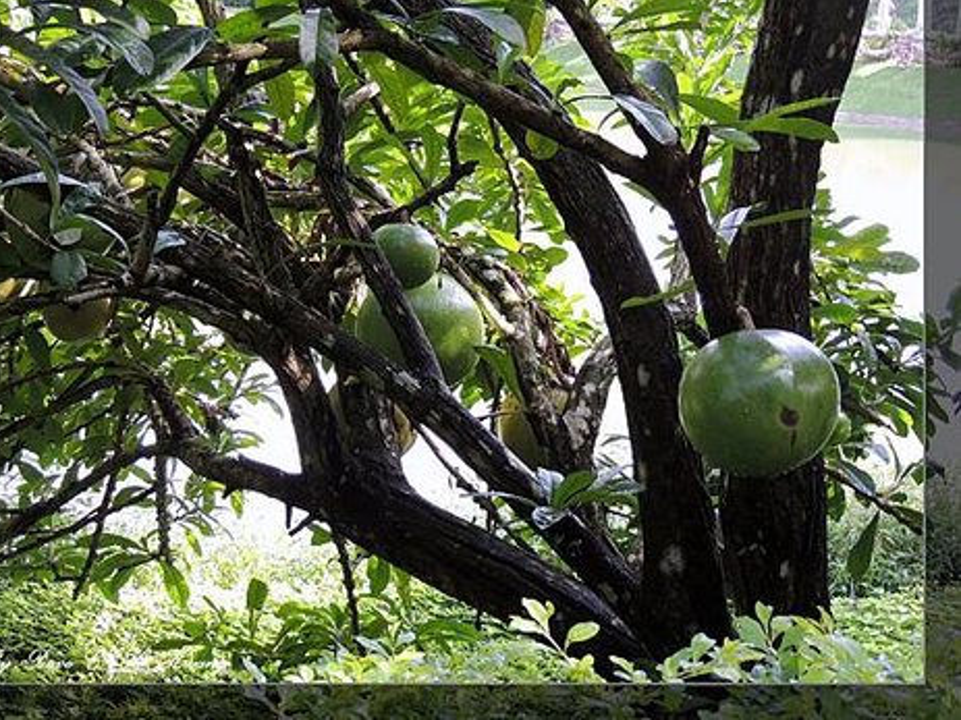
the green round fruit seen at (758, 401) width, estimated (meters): 0.18
